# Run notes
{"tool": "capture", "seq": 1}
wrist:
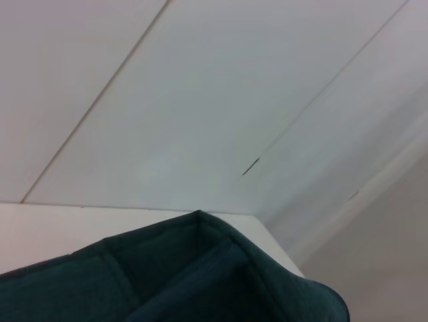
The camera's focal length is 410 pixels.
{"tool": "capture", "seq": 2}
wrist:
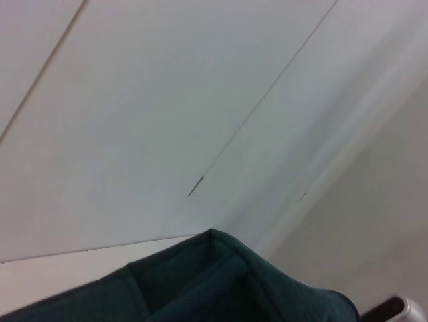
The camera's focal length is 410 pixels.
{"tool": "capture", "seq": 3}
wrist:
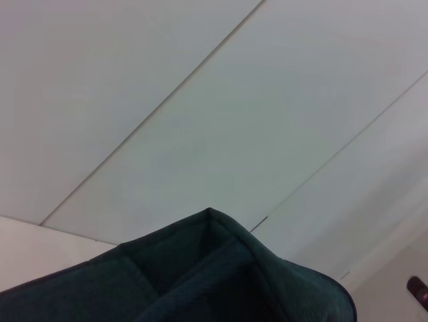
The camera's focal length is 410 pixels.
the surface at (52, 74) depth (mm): 330
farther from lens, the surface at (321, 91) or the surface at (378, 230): surface at (378, 230)
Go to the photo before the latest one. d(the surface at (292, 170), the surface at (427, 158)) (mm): 819
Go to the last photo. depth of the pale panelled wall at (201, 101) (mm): 439
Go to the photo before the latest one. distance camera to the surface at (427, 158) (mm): 1597
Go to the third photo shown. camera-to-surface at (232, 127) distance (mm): 498
